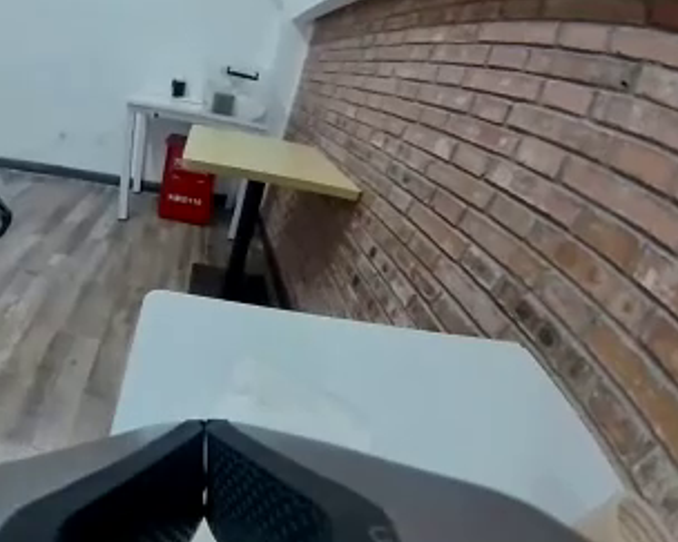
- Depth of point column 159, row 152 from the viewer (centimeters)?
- 209.0 centimeters
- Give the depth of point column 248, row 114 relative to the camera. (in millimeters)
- 1730 millimeters
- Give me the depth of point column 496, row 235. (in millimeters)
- 699 millimeters
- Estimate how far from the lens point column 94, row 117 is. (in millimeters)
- 1816 millimeters
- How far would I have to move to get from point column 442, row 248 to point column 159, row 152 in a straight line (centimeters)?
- 210.1 centimeters
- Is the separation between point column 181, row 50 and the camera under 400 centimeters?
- Yes
